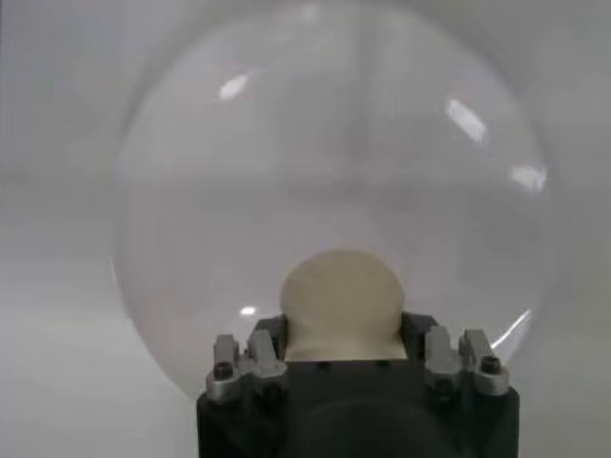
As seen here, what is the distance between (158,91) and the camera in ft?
0.972

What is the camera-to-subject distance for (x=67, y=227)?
1.064ft

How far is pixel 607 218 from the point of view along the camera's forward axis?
0.312m

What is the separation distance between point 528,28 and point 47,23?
374mm

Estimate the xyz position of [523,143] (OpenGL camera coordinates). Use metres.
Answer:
(0.166, 0.065, -0.301)

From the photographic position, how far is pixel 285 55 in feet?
0.993

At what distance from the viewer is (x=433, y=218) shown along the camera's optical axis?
1.027 feet

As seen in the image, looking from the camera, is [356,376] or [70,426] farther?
[70,426]

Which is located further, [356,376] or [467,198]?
[467,198]

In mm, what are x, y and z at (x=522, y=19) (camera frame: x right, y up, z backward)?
(174, 168, -317)

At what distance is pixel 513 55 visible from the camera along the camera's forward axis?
31.7 cm

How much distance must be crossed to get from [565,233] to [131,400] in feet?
1.194

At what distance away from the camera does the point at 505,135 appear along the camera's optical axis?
30.0 centimetres

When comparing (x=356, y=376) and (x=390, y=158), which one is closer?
(x=356, y=376)

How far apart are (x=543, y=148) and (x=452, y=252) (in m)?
0.111

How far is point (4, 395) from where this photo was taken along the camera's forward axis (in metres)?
0.321

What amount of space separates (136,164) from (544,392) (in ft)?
1.176

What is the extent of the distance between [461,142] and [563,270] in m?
0.133

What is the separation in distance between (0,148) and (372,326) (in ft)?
1.015

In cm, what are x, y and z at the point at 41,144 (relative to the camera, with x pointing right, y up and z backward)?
(-20.0, 6.4, -32.6)

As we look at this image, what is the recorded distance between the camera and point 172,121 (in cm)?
30.2
